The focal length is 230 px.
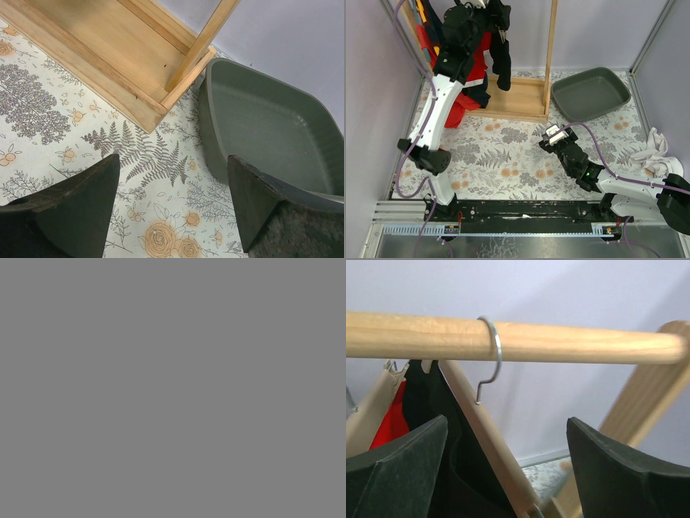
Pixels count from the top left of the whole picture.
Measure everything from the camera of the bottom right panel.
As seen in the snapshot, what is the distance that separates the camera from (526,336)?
144mm

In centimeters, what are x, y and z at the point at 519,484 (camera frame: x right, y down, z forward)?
(0.1, 6.5, 15.7)

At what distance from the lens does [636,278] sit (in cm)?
49.3

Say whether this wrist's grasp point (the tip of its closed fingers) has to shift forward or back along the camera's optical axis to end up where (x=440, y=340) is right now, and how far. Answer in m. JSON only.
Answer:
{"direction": "back", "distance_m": 0.020}

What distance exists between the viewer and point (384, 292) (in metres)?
0.330

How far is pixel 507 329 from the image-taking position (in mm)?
141

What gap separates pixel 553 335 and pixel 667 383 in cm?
14.8

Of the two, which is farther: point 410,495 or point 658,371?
point 658,371

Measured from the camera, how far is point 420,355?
130 millimetres

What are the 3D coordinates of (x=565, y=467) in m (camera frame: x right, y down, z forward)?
(0.162, 0.270, 0.794)

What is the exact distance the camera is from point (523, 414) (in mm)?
619

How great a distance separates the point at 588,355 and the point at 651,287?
19.14 inches

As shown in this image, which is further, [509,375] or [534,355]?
[509,375]

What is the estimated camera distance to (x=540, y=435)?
0.720 m

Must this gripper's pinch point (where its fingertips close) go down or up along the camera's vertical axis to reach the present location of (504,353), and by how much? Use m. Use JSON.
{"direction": "up", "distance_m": 0.043}

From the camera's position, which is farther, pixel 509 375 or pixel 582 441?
pixel 509 375

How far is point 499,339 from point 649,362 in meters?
0.132

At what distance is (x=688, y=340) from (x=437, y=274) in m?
0.330

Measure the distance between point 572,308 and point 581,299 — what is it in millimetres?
25

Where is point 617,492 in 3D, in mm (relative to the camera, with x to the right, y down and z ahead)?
(35, 36, 81)

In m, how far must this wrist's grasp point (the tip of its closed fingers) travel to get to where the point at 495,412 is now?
0.429

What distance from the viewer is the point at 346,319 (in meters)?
0.114

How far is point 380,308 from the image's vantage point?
340 millimetres

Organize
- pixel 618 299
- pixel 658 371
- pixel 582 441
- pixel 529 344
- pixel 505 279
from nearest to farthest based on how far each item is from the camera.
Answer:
pixel 582 441
pixel 529 344
pixel 658 371
pixel 505 279
pixel 618 299

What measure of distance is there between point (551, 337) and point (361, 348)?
10.8 cm

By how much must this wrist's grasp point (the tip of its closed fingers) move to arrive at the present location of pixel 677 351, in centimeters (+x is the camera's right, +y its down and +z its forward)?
(14.2, -5.2, 4.9)

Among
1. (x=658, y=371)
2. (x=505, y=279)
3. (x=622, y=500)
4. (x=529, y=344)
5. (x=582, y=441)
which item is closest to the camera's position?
(x=622, y=500)
